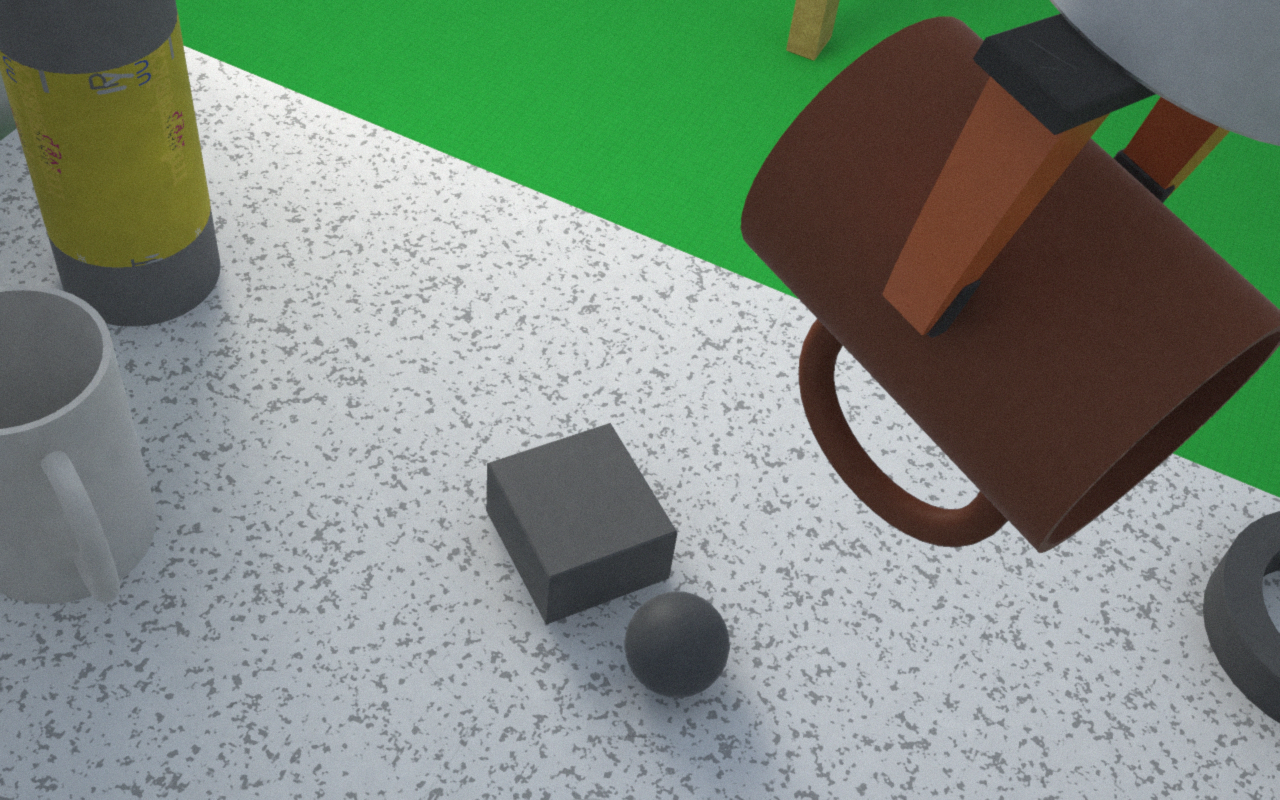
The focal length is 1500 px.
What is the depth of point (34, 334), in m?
0.603
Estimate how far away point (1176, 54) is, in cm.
27.0
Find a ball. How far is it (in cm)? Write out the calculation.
Position in the image: (677, 644)
Opposite edges: (677, 591), (677, 697)
Size in pixels = 697 - 591 = 106 px
Real size: about 4.2 cm
Distance = focal length * real size / size in pixels = 1500 * 4.2 / 106 = 59.4 cm
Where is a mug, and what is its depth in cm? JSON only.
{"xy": [66, 454], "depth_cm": 56.0}
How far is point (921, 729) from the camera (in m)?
0.619
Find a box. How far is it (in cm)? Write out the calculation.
Position in the image: (579, 522)
Opposite edges: (552, 442), (611, 599)
Size in pixels = sqrt((611 - 552)^2 + (599 - 442)^2) = 168 px
Real size: about 7.3 cm
Distance = focal length * real size / size in pixels = 1500 * 7.3 / 168 = 65.2 cm
